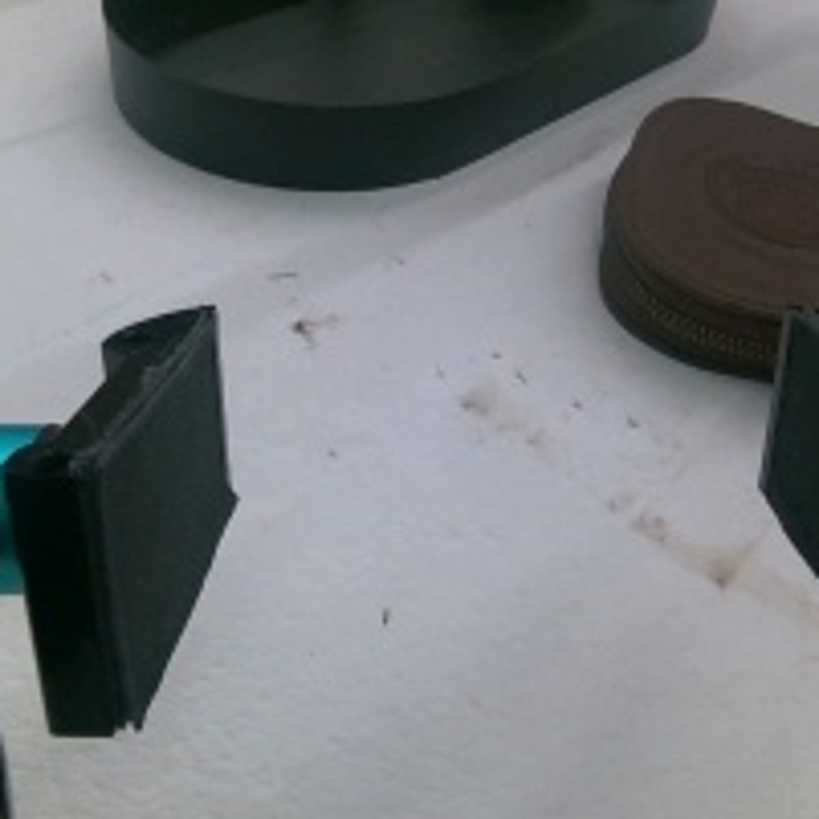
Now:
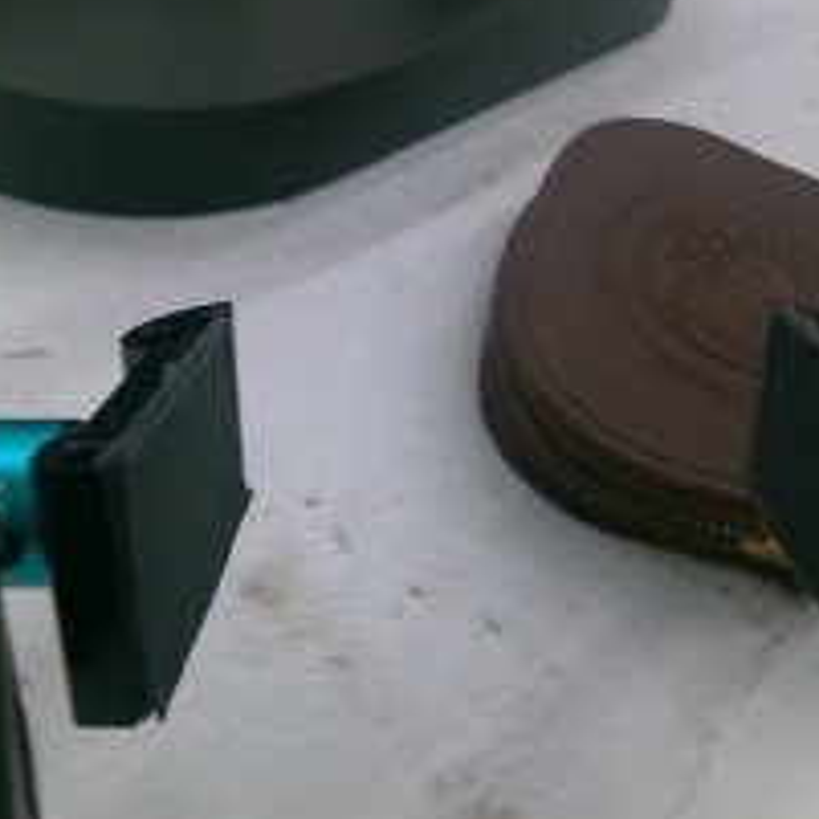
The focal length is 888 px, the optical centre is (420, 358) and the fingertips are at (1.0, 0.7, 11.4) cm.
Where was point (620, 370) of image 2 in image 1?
[705, 252]
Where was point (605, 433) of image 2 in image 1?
[700, 286]
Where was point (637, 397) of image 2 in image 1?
[719, 267]
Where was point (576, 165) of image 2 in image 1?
[651, 133]
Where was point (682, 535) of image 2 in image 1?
[759, 362]
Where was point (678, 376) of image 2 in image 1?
[746, 254]
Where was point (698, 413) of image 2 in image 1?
[764, 274]
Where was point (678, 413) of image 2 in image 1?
[749, 275]
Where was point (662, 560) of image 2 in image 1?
[746, 385]
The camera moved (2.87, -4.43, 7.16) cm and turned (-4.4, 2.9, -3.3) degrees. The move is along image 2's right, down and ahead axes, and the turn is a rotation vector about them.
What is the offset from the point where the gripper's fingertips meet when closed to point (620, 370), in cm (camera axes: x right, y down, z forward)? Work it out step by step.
In image 1: (705, 252)
Lens distortion: small
With the camera's turn undone = (705, 252) rotated by (4.4, -2.9, 3.3) degrees = (667, 200)
Shift in y = 200 - 370 = -170 px
Pixels from centre = 200 - 358 = -158 px
Depth = (focal length × move down - pixels from centre × move ahead) / shift = (888 × (-4.43) - (-158) × 7.16) / (-170) = (-3933.84 - (-1131.28)) / (-170) = -2802.56 / (-170) = 16.5 cm
Right of the camera = (x - centre x) × depth / focal length = (620 - 420) × 16.5 / 888 = 3.7 cm
Down from the camera = (y - centre y) × depth / focal length = (370 - 358) × 16.5 / 888 = 0.2 cm
From the fingertips = (right, down, depth) - fingertips = (3.7, 0.2, 16.5) - (1.0, 0.7, 11.4) = (2.7, -0.5, 5.1) cm
Between the fingers? no
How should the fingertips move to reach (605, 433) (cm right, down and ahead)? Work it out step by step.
In image 1: (700, 286)
Lens distortion: small
With the camera's turn undone = (700, 286) rotated by (4.4, -2.9, 3.3) degrees = (659, 233)
Shift in y = 233 - 433 = -200 px
Pixels from centre = 233 - 358 = -125 px
Depth = (focal length × move down - pixels from centre × move ahead) / shift = (888 × (-4.43) - (-125) × 7.16) / (-200) = (-3933.84 - (-895)) / (-200) = -3038.84 / (-200) = 15.2 cm
Right of the camera = (x - centre x) × depth / focal length = (605 - 420) × 15.2 / 888 = 3.2 cm
Down from the camera = (y - centre y) × depth / focal length = (433 - 358) × 15.2 / 888 = 1.3 cm
From the fingertips = (right, down, depth) - fingertips = (3.2, 1.3, 15.2) - (1.0, 0.7, 11.4) = (2.2, 0.6, 3.8) cm
Between the fingers? no
